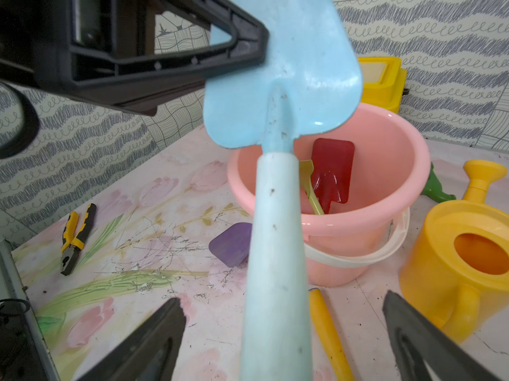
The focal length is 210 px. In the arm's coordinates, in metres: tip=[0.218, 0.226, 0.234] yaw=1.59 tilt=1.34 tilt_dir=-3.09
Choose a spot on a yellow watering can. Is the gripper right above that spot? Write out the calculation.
Yellow watering can: at (478, 259)
Going straight down, the gripper lands at: (282, 307)
Gap right in the picture ≈ 0.188 m
Gap up in the picture ≈ 0.083 m
Picture right, in the arm's axes = (cos(yaw), sin(yaw)) = (cos(1.59), sin(1.59)) = (-0.019, 1.000)
Picture up, in the arm's axes = (-sin(yaw), cos(yaw)) = (-1.000, -0.019)
Move = gap right × picture right + gap up × picture up = 0.188 × (-0.019, 1.000) + 0.083 × (-1.000, -0.019) = (-0.087, 0.186) m
Goal = tip + move = (0.218, 0.226) + (-0.087, 0.186) = (0.131, 0.412) m
Distance to move = √((-0.087)² + 0.186²) = 0.205 m
Lined up (within 0.02 m)? 0.205 ≥ 0.02, so no
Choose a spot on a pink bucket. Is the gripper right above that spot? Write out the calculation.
Pink bucket: at (344, 236)
Going straight down, the gripper lands at: (282, 307)
Gap right in the picture ≈ 0.044 m
Gap up in the picture ≈ 0.069 m
Picture right, in the arm's axes = (cos(yaw), sin(yaw)) = (cos(1.59), sin(1.59)) = (-0.019, 1.000)
Picture up, in the arm's axes = (-sin(yaw), cos(yaw)) = (-1.000, -0.019)
Move = gap right × picture right + gap up × picture up = 0.044 × (-0.019, 1.000) + 0.069 × (-1.000, -0.019) = (-0.070, 0.043) m
Goal = tip + move = (0.218, 0.226) + (-0.070, 0.043) = (0.148, 0.269) m
Distance to move = √((-0.070)² + 0.043²) = 0.082 m
Lined up (within 0.02 m)? 0.082 ≥ 0.02, so no
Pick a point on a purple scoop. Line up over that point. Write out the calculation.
Purple scoop: at (230, 246)
Going straight down, the gripper lands at: (282, 307)
Gap right in the picture ≈ -0.119 m
Gap up in the picture ≈ 0.179 m
Picture right, in the arm's axes = (cos(yaw), sin(yaw)) = (cos(1.59), sin(1.59)) = (-0.019, 1.000)
Picture up, in the arm's axes = (-sin(yaw), cos(yaw)) = (-1.000, -0.019)
Move = gap right × picture right + gap up × picture up = -0.119 × (-0.019, 1.000) + 0.179 × (-1.000, -0.019) = (-0.177, -0.122) m
Goal = tip + move = (0.218, 0.226) + (-0.177, -0.122) = (0.041, 0.104) m
Distance to move = √((-0.177)² + (-0.122)²) = 0.215 m
Lined up before the move (within 0.02 m)? 0.215 ≥ 0.02, so no
